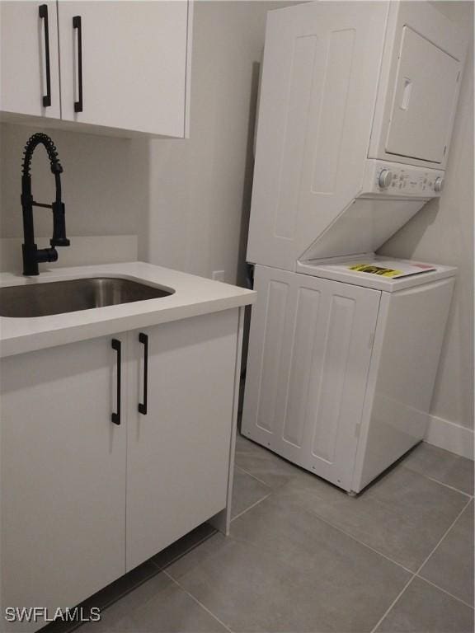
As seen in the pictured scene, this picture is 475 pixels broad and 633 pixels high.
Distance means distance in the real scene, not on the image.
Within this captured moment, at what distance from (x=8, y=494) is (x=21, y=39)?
3.54 ft

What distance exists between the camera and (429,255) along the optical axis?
95.9 inches

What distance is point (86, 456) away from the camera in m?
1.21

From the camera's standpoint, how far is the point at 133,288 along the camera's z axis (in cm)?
166

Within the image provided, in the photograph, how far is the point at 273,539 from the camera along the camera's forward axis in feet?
5.85

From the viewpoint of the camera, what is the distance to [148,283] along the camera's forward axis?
158 cm

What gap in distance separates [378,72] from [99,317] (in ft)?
4.30

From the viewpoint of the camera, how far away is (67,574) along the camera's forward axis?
4.10 feet

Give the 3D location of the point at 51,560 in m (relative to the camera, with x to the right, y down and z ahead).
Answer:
(-0.48, 0.63, 1.20)

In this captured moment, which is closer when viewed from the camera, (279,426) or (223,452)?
(223,452)

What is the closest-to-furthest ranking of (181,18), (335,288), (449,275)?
(181,18), (335,288), (449,275)

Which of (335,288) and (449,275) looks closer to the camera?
(335,288)

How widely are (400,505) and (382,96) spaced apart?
1665mm

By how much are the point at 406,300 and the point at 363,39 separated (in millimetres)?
980

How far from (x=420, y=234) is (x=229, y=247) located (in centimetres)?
100

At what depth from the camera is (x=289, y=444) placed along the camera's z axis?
223cm

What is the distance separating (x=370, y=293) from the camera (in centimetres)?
183

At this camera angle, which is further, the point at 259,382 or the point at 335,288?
the point at 259,382

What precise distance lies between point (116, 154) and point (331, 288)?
1.01 metres

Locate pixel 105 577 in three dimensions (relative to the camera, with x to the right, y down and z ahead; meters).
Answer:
(-0.38, 0.76, 1.36)

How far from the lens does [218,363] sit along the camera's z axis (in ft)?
4.98

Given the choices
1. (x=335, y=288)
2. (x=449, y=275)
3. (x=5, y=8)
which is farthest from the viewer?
(x=449, y=275)

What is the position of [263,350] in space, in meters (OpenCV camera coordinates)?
(0.13, 0.17, 2.27)
